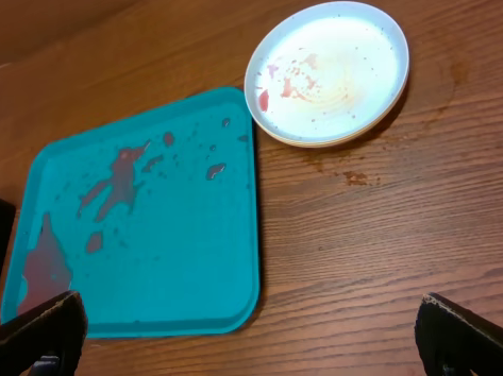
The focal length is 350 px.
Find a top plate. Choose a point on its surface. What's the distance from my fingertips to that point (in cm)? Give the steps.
Where the fingertips would meet: at (248, 310), depth ≈ 9.5 cm
Top plate: at (327, 70), depth ≈ 40.5 cm
Forward = object depth - fingertip depth = 40.5 - 9.5 = 31.0 cm
Right of the fingertips ≈ 9.2 cm
Down from the fingertips ≈ -16.8 cm
Total distance = √(forward² + right² + down²) = √(31.0² + 9.2² + (-16.8)²) = 36.4 cm
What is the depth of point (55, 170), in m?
0.573
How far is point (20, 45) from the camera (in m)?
0.761
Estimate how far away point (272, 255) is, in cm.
36.9
